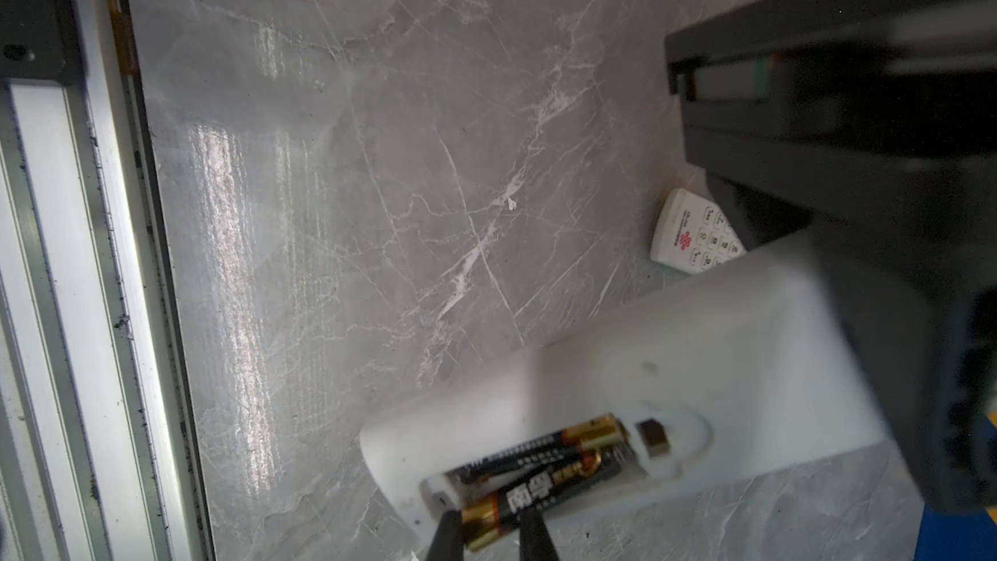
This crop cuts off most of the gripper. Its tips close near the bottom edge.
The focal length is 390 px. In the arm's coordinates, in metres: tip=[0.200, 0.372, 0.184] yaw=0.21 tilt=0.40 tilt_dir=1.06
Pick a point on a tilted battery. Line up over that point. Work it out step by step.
Tilted battery: at (536, 492)
Spot straight below the gripper: (492, 521)
Gap right in the picture ≈ 0.010 m
Gap up in the picture ≈ 0.008 m
Picture right, in the arm's axes = (cos(yaw), sin(yaw)) = (cos(0.21), sin(0.21)) = (0.978, 0.208)
Picture up, in the arm's axes = (-sin(yaw), cos(yaw)) = (-0.208, 0.978)
Move = gap right · picture right + gap up · picture up = 0.010 · (0.978, 0.208) + 0.008 · (-0.208, 0.978) = (0.008, 0.010) m
Goal = tip + move = (0.200, 0.372) + (0.008, 0.010) = (0.208, 0.382) m
Length of the move = √(0.008² + 0.010²) = 0.013 m
Lined up to begin with (within 0.02 m)? 0.013 < 0.02, so yes
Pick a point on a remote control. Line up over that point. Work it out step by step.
Remote control: at (706, 358)
Spot straight below the gripper: (492, 521)
Gap right in the picture ≈ 0.035 m
Gap up in the picture ≈ 0.045 m
Picture right, in the arm's axes = (cos(yaw), sin(yaw)) = (cos(0.21), sin(0.21)) = (0.978, 0.208)
Picture up, in the arm's axes = (-sin(yaw), cos(yaw)) = (-0.208, 0.978)
Move = gap right · picture right + gap up · picture up = 0.035 · (0.978, 0.208) + 0.045 · (-0.208, 0.978) = (0.025, 0.051) m
Goal = tip + move = (0.200, 0.372) + (0.025, 0.051) = (0.225, 0.423) m
Length of the move = √(0.025² + 0.051²) = 0.057 m
Lined up to begin with (within 0.02 m)? 0.057 ≥ 0.02, so no
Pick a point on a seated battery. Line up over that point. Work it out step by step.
Seated battery: at (521, 453)
Spot straight below the gripper: (492, 521)
Gap right in the picture ≈ 0.006 m
Gap up in the picture ≈ 0.019 m
Picture right, in the arm's axes = (cos(yaw), sin(yaw)) = (cos(0.21), sin(0.21)) = (0.978, 0.208)
Picture up, in the arm's axes = (-sin(yaw), cos(yaw)) = (-0.208, 0.978)
Move = gap right · picture right + gap up · picture up = 0.006 · (0.978, 0.208) + 0.019 · (-0.208, 0.978) = (0.002, 0.020) m
Goal = tip + move = (0.200, 0.372) + (0.002, 0.020) = (0.202, 0.392) m
Length of the move = √(0.002² + 0.020²) = 0.02010 m
Lined up to begin with (within 0.02 m)? 0.02010 ≥ 0.02, so no
